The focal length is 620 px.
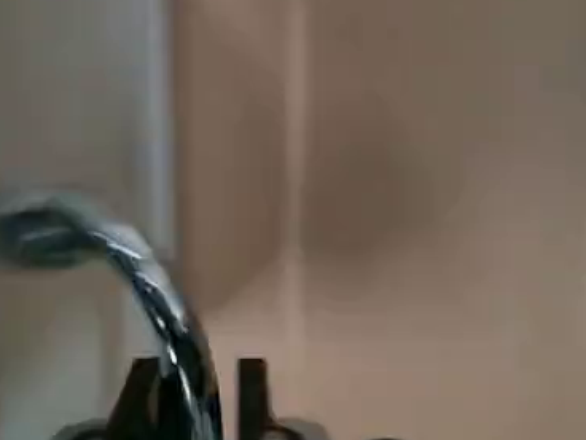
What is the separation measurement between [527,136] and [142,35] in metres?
0.185

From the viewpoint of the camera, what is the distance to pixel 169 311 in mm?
174

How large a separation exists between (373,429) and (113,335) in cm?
15.8

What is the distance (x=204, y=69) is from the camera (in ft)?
0.979

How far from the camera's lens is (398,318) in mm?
332

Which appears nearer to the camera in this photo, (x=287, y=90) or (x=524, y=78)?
(x=524, y=78)

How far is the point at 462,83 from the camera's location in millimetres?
279

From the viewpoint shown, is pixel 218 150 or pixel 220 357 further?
pixel 220 357

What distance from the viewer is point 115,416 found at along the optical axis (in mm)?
122

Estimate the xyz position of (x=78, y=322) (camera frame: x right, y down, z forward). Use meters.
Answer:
(-0.103, 0.049, 0.291)

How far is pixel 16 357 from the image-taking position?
10.49 inches

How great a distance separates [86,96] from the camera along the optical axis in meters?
0.271

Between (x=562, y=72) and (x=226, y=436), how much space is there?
0.864ft

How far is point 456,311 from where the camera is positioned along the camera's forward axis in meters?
0.324

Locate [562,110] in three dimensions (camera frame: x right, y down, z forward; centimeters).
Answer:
(11.7, -4.8, 27.6)

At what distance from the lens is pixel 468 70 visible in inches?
10.87

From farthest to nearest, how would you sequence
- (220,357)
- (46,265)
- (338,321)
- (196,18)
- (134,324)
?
(220,357) > (338,321) > (134,324) > (196,18) > (46,265)

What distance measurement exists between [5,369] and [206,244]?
0.119 m

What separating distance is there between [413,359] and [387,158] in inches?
4.43

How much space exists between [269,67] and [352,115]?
46 mm

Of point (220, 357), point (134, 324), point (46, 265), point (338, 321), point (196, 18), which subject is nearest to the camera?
point (46, 265)

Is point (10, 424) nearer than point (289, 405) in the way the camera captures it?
Yes

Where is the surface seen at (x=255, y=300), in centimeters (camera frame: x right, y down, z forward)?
(-2.1, 4.4, 34.6)
